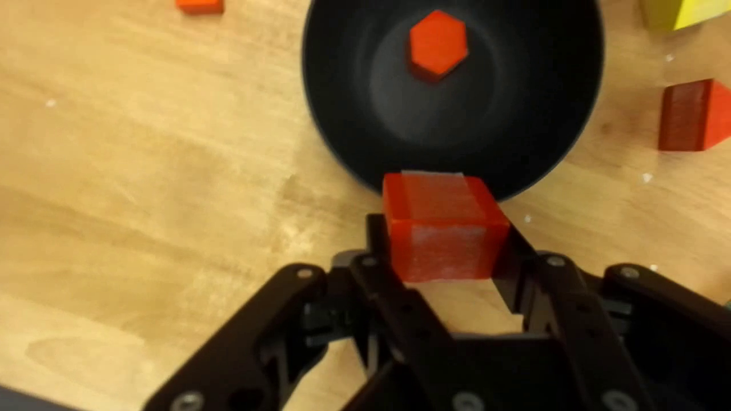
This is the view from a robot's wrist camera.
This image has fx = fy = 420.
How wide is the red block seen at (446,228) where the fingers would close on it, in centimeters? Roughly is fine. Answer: 4
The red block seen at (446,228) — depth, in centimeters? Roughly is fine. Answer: 15
